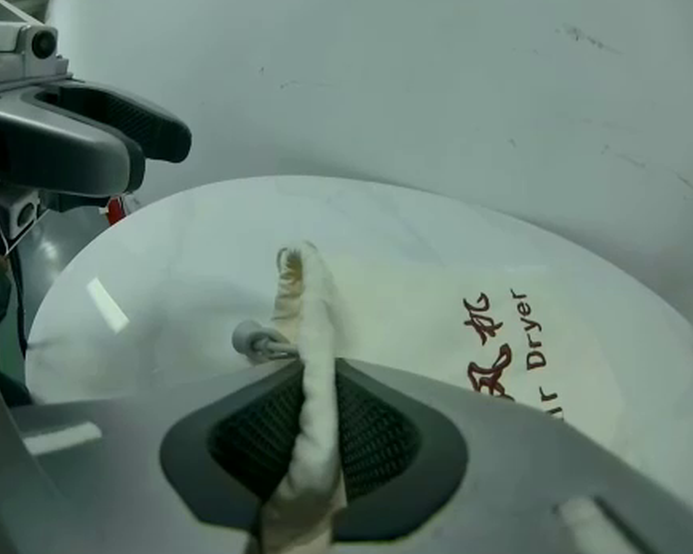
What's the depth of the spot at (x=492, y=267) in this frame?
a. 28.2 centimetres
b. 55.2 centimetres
a. 28.2 centimetres
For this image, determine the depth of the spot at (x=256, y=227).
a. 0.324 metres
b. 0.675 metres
a. 0.324 metres
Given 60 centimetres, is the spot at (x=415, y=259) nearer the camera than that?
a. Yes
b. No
a. Yes
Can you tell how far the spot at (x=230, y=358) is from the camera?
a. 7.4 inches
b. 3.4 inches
a. 7.4 inches
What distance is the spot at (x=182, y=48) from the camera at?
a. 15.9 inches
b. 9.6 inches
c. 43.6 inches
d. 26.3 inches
a. 15.9 inches
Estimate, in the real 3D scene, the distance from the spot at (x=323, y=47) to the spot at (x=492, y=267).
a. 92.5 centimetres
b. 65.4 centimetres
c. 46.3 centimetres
c. 46.3 centimetres
